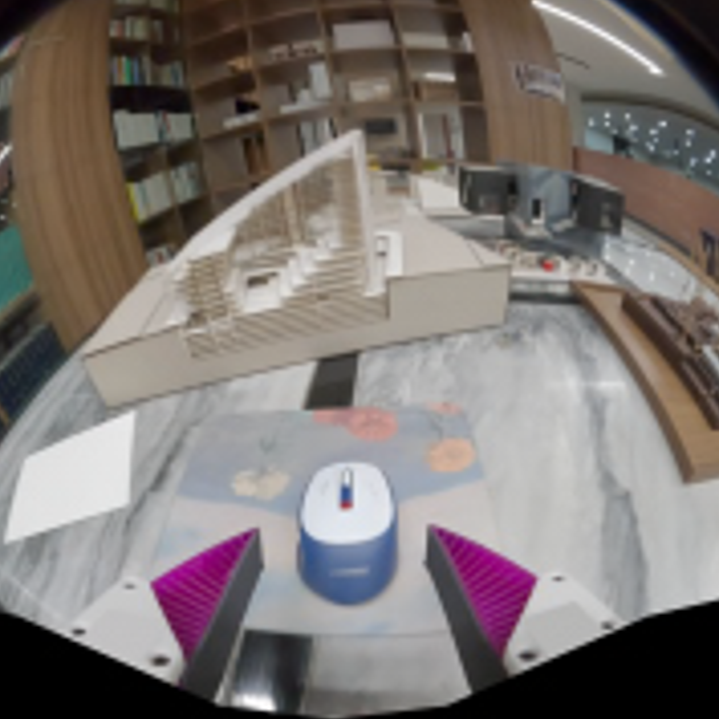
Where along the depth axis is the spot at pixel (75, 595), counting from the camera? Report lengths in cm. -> 16.7 cm.
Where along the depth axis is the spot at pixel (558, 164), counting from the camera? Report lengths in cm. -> 210.9 cm.
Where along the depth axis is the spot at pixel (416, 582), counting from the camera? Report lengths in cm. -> 19.5 cm.
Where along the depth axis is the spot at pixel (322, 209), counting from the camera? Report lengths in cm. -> 45.4 cm.
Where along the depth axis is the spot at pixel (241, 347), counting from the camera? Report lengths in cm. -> 38.8 cm.
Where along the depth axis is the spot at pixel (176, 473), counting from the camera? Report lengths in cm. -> 28.6 cm.
